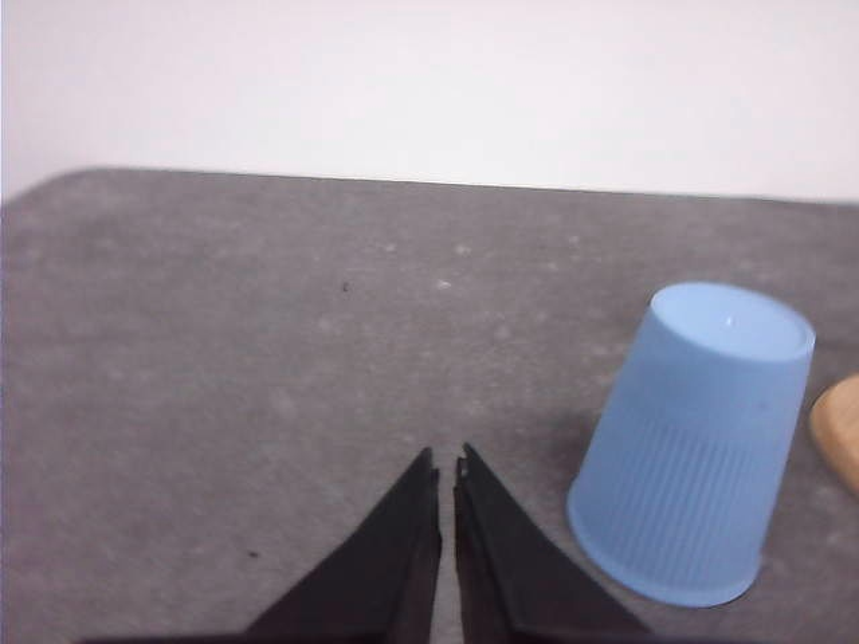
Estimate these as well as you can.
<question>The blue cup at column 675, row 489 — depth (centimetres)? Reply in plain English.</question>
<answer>Close to 23.0 cm.</answer>
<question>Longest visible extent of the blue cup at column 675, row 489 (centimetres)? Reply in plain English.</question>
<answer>Roughly 13.0 cm at its longest.</answer>
